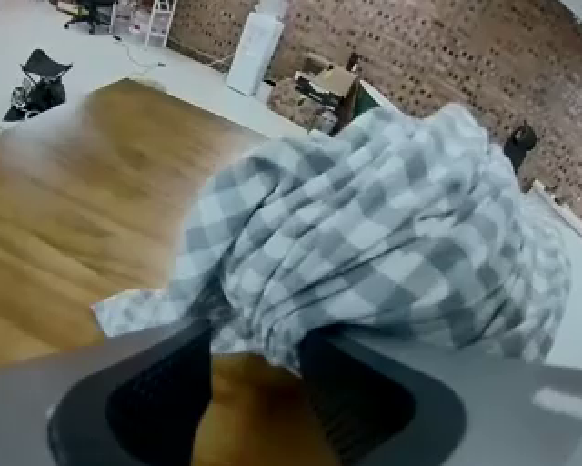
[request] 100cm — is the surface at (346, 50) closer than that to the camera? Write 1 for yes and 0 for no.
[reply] 0
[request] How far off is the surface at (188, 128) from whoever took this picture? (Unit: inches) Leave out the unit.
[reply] 17.5
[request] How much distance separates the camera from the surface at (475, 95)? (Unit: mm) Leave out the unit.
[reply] 2500
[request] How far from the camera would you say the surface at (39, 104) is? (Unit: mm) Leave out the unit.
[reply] 974
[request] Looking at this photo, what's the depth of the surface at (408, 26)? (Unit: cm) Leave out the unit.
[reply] 229.0
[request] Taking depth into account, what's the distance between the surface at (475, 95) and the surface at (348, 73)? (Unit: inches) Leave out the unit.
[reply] 57.2
